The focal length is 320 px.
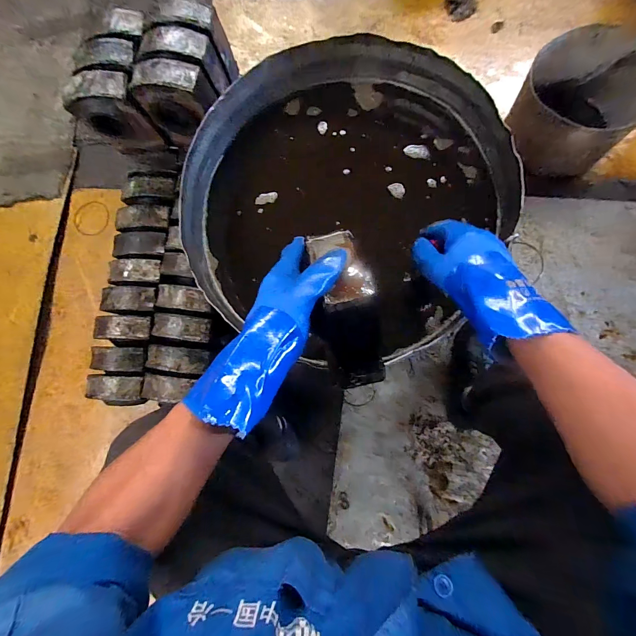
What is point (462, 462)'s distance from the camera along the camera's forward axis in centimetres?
81.4

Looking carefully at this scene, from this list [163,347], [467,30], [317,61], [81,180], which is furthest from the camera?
[81,180]

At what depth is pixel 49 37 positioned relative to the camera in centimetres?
120.9

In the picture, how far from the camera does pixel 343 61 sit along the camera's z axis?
0.611 m

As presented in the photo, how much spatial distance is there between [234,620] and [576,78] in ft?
4.231

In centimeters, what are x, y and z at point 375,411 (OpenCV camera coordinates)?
(15.4, 25.0, 85.0)

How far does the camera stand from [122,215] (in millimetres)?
858

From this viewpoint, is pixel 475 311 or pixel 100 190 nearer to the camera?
pixel 475 311

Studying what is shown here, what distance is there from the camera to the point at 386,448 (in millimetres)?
841

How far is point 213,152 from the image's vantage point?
24.55 inches

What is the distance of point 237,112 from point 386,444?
0.838 m

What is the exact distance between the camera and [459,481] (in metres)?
0.812

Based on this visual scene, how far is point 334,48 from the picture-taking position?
0.597 metres

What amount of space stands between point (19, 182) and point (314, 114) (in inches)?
45.50

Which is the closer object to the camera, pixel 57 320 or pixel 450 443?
pixel 450 443

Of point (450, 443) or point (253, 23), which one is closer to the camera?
point (450, 443)

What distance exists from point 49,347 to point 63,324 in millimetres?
83

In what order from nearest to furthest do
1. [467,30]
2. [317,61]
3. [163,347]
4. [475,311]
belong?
[475,311]
[317,61]
[163,347]
[467,30]

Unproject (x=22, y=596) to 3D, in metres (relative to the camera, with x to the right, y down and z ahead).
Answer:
(-0.207, 0.195, 0.223)

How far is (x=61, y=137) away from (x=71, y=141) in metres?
0.028

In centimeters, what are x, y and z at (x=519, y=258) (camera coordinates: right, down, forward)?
(53.6, -15.8, 84.9)

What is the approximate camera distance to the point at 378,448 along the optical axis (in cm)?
84.3

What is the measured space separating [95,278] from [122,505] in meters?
1.008
